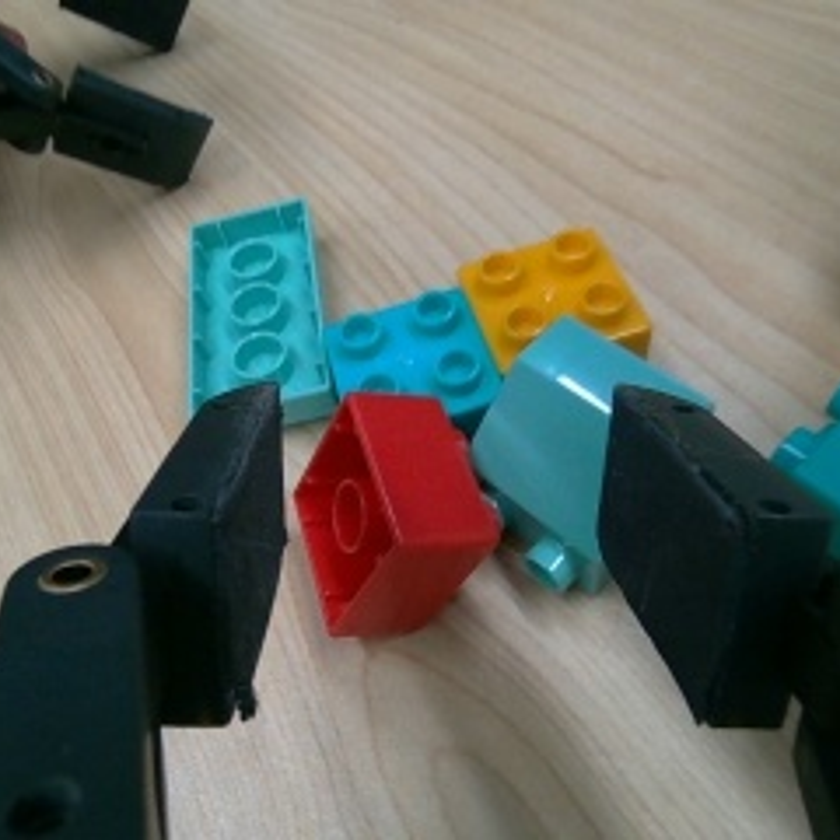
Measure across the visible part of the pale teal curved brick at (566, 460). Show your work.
Physical size ≈ 3.9 cm
Edges: (520, 536), (631, 354)
Size in pixels = √((631 − 520)² + (536 − 354)²) = 213 px
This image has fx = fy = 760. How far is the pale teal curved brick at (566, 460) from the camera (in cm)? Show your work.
Depth = focal length × physical size ÷ size in pixels = 760 × 3.9 ÷ 213 = 13.9 cm
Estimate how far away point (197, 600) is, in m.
0.074
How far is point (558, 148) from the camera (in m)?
0.211
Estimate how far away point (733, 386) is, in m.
0.159
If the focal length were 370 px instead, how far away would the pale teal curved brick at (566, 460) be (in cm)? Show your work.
Depth = focal length × physical size ÷ size in pixels = 370 × 3.9 ÷ 213 = 6.8 cm
